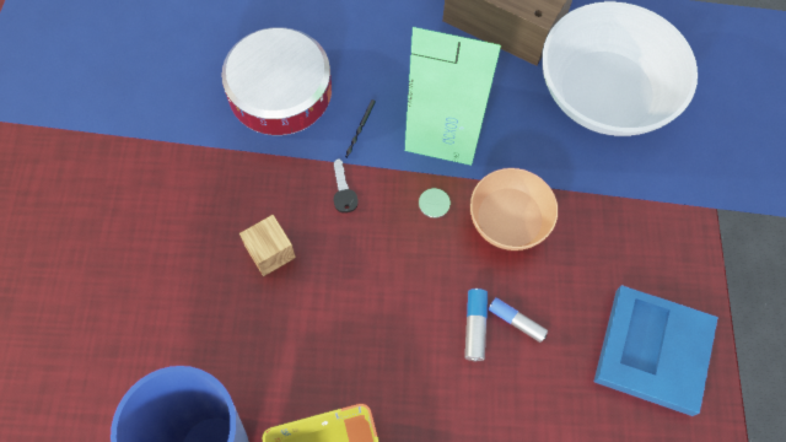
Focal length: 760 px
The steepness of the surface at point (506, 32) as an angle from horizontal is 90°.
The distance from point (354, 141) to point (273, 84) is 7.8 centimetres.
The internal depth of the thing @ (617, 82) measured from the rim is 3.5 centimetres.
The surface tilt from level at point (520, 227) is 0°.
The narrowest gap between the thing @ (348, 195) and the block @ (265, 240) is 4.6 centimetres.
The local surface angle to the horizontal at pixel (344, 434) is 0°.
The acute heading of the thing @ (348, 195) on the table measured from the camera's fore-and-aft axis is 13°.
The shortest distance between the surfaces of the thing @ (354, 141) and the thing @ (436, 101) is 3.3 centimetres.
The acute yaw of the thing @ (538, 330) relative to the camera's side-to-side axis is 34°.
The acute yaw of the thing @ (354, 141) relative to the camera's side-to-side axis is 68°.
